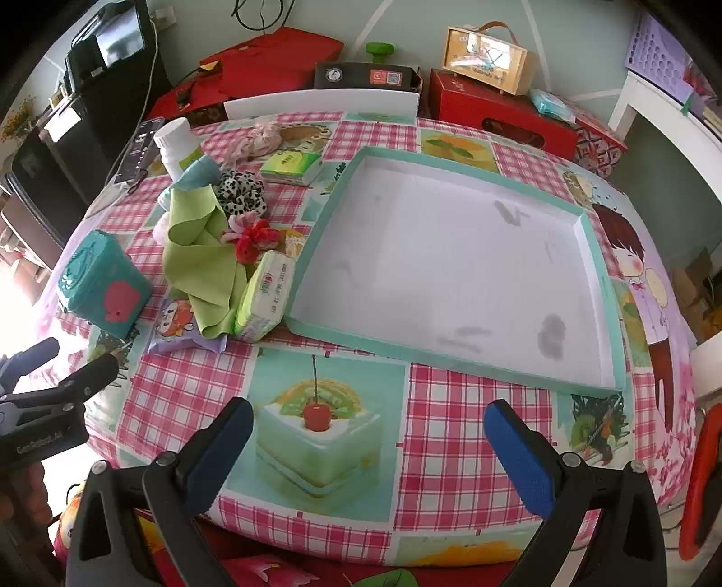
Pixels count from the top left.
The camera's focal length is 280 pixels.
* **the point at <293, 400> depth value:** 0.186 m
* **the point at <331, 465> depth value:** 0.164 m
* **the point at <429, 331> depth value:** 0.208 m
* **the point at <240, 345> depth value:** 0.206 m
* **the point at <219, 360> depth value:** 0.200 m
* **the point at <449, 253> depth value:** 0.241 m
